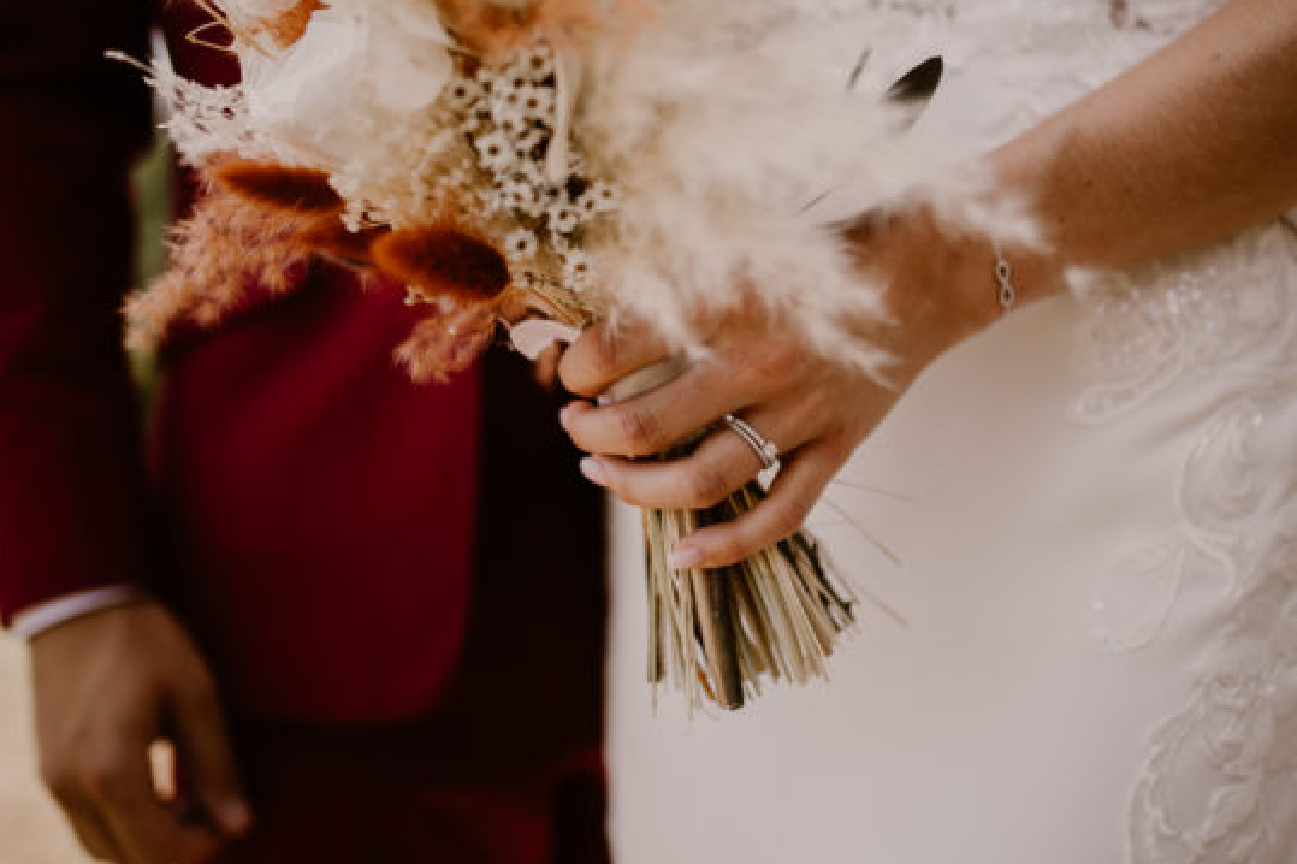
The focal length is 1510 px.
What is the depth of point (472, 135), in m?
0.472
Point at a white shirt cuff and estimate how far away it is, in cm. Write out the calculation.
Pixel: (70, 607)
Edges: (8, 629), (145, 593)
Size in the image = √((145 - 8)² + (629 - 593)²) = 142 px
Real size ≈ 6.5 cm
Distance = focal length · real size / size in the image = 1510 · 6.5 / 142 = 69.1 cm
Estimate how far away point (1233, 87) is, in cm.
53.4
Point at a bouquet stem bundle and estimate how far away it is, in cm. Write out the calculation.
Pixel: (739, 610)
Edges: (648, 593), (848, 626)
Size in the image = √((848 - 648)² + (626 - 593)²) = 203 px
Real size ≈ 7.5 cm
Distance = focal length · real size / size in the image = 1510 · 7.5 / 203 = 55.8 cm
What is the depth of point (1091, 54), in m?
0.605
